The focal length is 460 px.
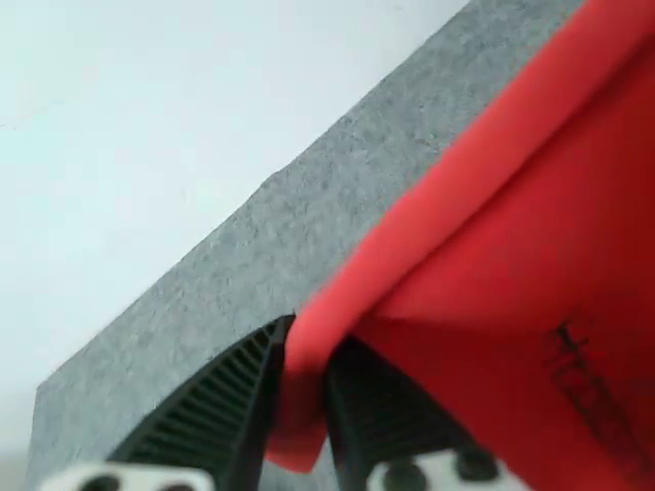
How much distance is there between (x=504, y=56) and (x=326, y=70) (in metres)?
0.125

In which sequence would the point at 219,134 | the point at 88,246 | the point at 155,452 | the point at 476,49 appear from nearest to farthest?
the point at 155,452
the point at 476,49
the point at 219,134
the point at 88,246

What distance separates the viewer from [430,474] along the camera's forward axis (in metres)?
0.076

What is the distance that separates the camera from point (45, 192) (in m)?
0.355

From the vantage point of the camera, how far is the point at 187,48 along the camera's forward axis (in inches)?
12.22

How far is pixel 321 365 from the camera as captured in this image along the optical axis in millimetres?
119

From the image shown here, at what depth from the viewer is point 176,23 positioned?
297mm

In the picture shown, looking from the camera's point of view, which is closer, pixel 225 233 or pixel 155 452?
pixel 155 452

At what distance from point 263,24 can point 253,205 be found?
0.152m

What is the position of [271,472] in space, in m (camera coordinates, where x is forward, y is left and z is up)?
(0.294, 0.034, -0.143)

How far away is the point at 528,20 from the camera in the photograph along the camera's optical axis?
12.21 inches

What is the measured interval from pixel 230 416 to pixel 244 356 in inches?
0.79

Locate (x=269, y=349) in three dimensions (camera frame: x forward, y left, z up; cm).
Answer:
(11.5, 1.4, -2.5)

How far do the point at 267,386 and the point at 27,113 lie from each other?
0.299 m

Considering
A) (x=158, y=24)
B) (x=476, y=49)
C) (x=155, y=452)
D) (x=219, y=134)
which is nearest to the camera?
(x=155, y=452)

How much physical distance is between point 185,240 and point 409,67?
24.9 centimetres

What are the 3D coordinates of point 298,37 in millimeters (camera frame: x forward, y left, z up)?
(327, 19, 148)

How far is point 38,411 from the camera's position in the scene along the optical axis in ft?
1.655

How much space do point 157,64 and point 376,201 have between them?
175mm

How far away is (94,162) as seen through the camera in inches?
13.75

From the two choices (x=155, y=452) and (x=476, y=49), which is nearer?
(x=155, y=452)

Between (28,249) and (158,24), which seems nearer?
(158,24)

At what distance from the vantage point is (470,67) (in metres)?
0.325
